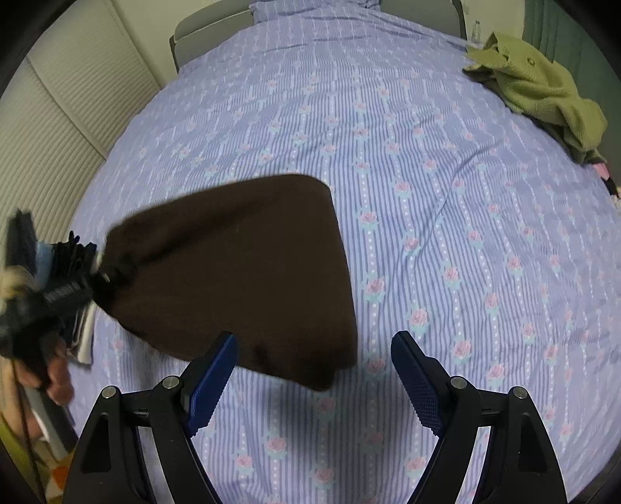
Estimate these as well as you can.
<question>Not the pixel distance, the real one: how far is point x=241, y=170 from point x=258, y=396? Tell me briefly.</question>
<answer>A string stretched from point x=241, y=170 to point x=258, y=396 would measure 31.1 cm.</answer>
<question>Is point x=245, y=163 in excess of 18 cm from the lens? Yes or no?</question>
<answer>Yes.</answer>
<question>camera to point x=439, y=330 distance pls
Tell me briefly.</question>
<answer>Measured from the camera, point x=439, y=330 is 21.3 cm away.</answer>
